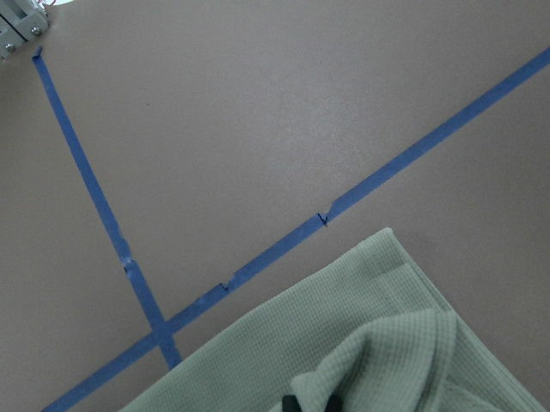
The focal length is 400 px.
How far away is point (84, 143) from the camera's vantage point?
345 mm

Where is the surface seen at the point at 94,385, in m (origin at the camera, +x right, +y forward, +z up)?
(-0.111, 0.243, -0.111)

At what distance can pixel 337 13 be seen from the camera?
34.0 centimetres

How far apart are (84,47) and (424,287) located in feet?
1.307

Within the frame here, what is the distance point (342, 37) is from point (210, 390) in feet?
0.912

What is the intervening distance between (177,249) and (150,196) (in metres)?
0.053

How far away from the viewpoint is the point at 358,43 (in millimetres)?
318

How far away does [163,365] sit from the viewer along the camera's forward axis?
0.238m

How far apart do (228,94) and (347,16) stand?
0.396 ft

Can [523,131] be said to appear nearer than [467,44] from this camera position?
Yes

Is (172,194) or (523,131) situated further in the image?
(172,194)

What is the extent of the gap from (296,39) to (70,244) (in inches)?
9.64

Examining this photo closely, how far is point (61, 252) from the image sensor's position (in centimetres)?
29.7

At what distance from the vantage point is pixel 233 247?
0.859 feet

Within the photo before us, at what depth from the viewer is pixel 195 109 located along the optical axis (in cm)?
33.0

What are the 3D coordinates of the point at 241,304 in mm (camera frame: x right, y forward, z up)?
(-21, 242, -61)

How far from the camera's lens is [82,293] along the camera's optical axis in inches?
10.85

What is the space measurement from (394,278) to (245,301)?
89 mm

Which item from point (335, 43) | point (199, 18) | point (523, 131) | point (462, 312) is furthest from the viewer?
point (199, 18)

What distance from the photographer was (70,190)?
324 millimetres

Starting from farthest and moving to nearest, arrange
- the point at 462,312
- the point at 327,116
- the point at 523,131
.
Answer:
1. the point at 327,116
2. the point at 523,131
3. the point at 462,312

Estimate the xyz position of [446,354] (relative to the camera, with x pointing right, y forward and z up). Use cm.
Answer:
(8.6, 20.0, -7.5)

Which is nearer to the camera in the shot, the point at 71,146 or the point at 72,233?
the point at 72,233
